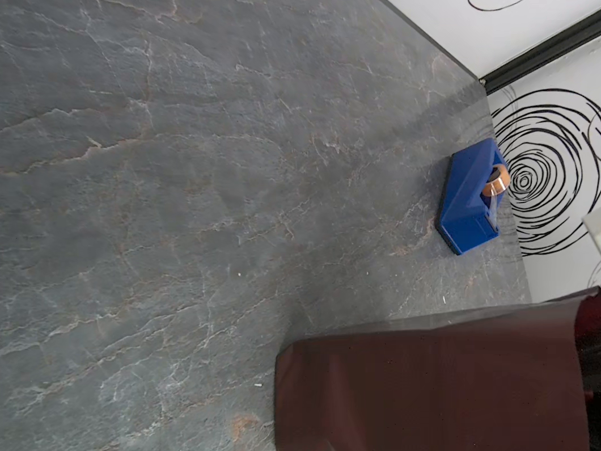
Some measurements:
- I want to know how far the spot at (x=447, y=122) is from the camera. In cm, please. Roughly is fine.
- 58 centimeters.
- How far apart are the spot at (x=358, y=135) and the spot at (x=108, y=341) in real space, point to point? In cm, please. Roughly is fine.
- 29 centimeters.
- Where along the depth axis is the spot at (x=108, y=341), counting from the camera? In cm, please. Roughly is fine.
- 22 centimeters.
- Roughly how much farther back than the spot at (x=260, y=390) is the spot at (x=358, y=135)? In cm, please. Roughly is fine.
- 15 centimeters.
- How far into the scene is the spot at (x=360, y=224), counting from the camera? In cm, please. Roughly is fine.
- 38 centimeters.
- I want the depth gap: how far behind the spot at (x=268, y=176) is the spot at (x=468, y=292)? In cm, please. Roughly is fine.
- 17 centimeters.
